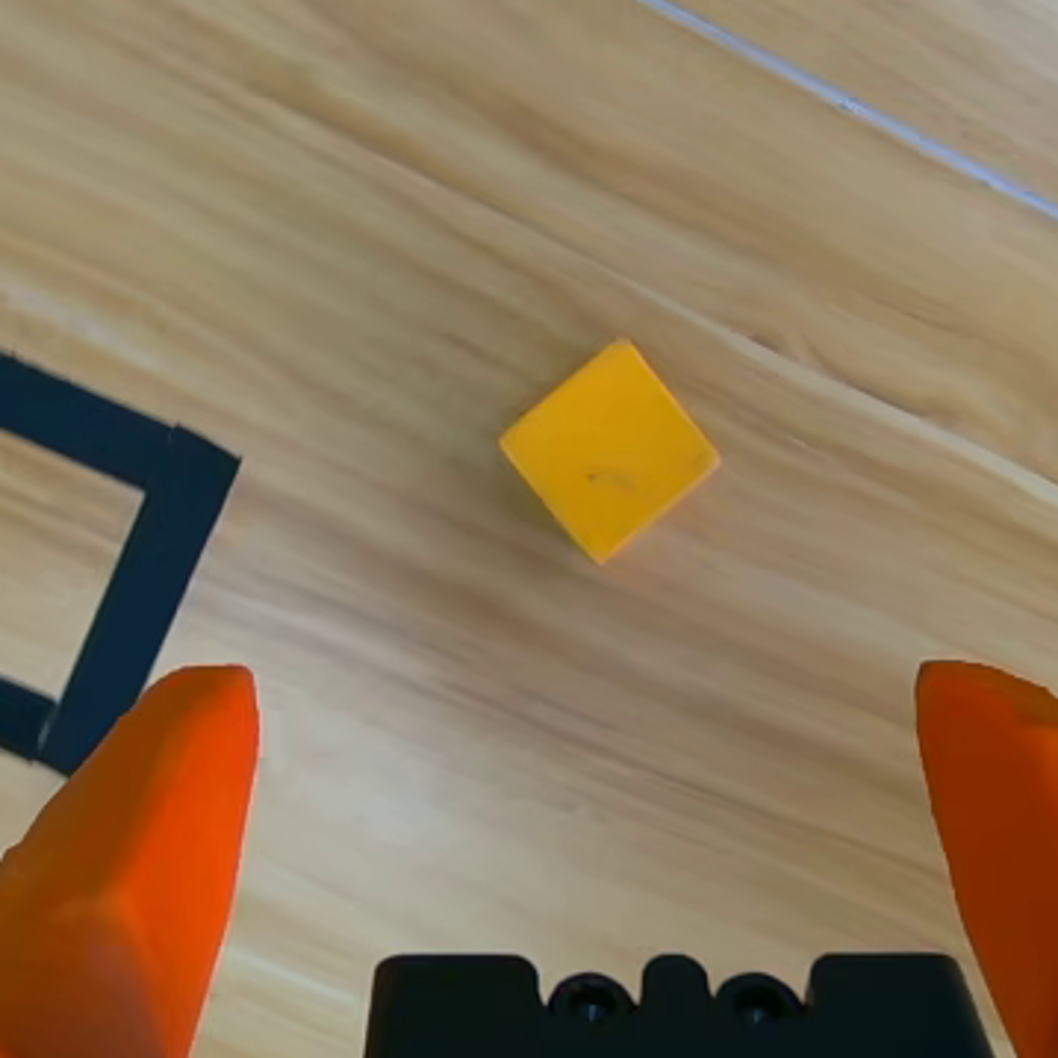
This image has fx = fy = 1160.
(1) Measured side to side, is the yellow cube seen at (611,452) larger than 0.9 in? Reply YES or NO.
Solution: YES
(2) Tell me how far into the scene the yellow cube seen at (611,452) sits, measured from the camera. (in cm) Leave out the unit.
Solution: 27.9
